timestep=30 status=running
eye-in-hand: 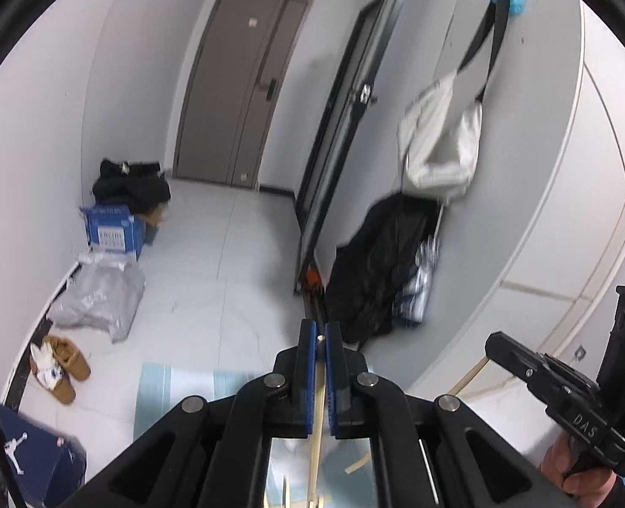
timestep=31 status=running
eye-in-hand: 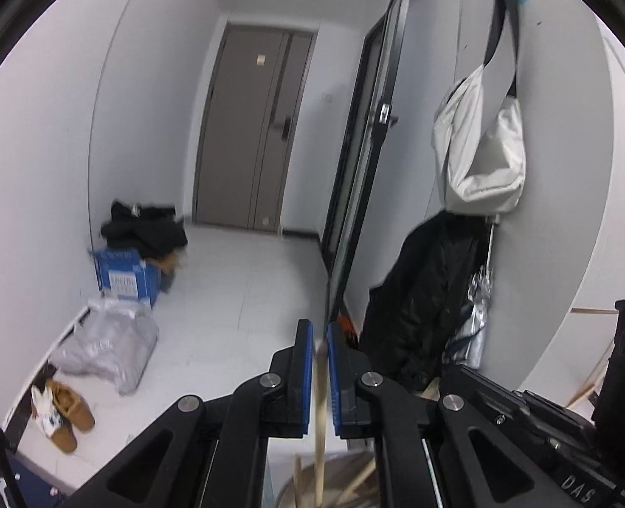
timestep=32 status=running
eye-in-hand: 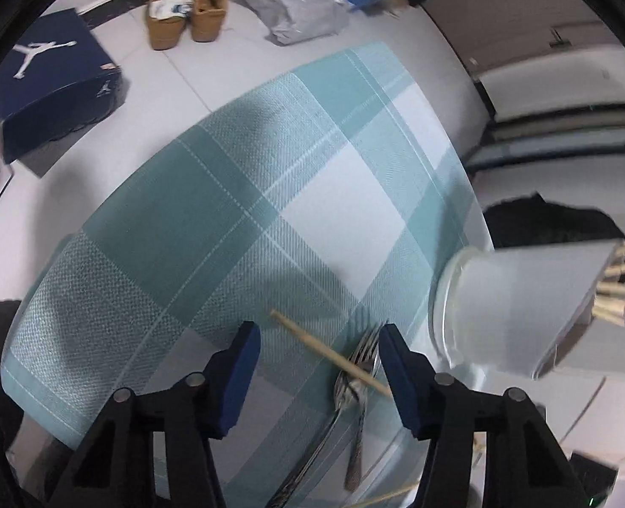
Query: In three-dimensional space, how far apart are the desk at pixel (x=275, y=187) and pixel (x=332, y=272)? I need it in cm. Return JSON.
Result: {"answer_cm": 5.3}
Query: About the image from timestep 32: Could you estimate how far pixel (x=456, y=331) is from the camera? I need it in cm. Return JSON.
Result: {"answer_cm": 18.5}
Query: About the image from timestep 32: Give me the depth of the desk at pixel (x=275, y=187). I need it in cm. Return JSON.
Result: {"answer_cm": 12.2}
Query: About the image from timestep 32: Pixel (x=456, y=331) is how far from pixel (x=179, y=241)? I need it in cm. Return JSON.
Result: {"answer_cm": 20.5}
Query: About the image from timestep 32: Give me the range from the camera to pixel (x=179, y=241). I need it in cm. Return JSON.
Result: {"answer_cm": 9.7}
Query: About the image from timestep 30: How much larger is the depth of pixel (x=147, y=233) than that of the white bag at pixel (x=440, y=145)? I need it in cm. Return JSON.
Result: {"answer_cm": 87.2}
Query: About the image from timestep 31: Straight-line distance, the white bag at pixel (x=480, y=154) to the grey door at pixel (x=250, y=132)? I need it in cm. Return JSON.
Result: {"answer_cm": 212.1}
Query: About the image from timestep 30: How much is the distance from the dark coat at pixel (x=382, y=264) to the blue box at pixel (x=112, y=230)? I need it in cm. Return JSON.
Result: {"answer_cm": 121.0}
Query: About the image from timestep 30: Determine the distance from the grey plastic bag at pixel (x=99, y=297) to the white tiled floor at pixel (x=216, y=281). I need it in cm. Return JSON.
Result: {"answer_cm": 60.2}
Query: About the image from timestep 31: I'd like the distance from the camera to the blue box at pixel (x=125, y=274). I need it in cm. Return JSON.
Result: {"answer_cm": 97.7}
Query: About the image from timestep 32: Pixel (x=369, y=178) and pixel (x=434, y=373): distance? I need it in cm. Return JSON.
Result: {"answer_cm": 12.0}
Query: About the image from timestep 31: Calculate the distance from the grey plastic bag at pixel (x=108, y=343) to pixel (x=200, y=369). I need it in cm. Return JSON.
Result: {"answer_cm": 37.0}
